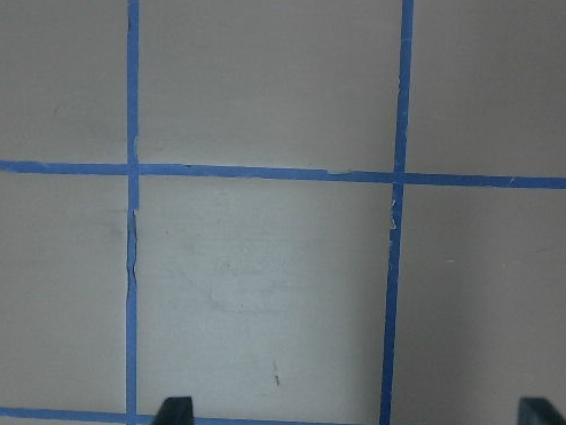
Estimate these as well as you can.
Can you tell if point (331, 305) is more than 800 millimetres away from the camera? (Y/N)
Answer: N
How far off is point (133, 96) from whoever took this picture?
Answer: 486 millimetres
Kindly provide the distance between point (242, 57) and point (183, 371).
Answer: 297 millimetres
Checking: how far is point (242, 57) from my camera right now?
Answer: 475 millimetres
